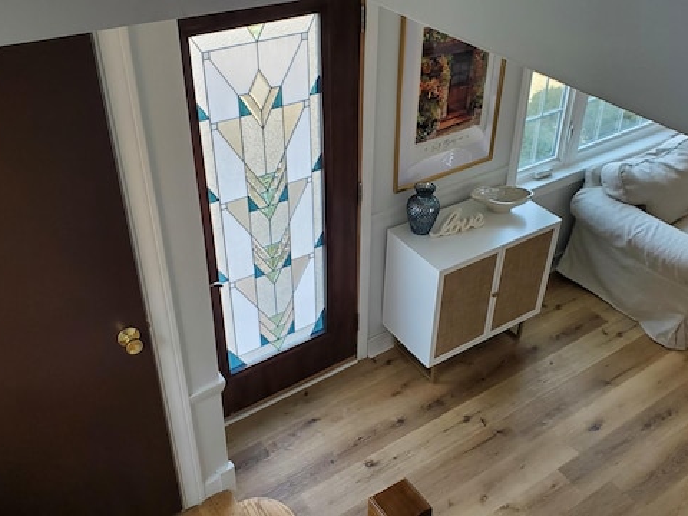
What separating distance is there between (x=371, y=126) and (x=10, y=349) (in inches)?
59.8

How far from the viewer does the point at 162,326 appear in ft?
7.58

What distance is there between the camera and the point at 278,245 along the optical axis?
2.96 meters

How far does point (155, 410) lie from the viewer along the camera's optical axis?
2496 millimetres

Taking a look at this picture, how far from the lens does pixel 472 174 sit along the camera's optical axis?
3389 mm

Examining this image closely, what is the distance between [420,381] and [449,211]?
2.72 ft

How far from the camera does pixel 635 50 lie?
1.86 ft

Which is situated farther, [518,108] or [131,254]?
[518,108]

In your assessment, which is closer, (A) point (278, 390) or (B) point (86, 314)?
(B) point (86, 314)

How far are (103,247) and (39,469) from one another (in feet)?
2.54

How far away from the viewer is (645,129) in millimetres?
4331

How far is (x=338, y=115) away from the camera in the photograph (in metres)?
2.78

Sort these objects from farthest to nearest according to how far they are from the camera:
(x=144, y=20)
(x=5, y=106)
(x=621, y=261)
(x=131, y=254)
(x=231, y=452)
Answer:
(x=621, y=261)
(x=231, y=452)
(x=131, y=254)
(x=5, y=106)
(x=144, y=20)

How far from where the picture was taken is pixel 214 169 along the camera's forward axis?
8.50 feet

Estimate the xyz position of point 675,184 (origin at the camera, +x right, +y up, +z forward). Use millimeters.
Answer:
(1728, 384, 3778)

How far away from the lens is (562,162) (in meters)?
3.95

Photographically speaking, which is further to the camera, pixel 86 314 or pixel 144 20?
pixel 86 314

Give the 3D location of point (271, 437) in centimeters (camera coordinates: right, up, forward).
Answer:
(-31, -78, 322)

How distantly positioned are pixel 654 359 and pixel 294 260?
192 centimetres

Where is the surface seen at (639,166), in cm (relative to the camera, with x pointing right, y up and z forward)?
(152, 47, 374)

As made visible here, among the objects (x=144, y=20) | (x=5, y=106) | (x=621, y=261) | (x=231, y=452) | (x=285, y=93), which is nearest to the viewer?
(x=144, y=20)

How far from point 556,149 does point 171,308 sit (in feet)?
8.10

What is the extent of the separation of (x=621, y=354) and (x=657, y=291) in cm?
37
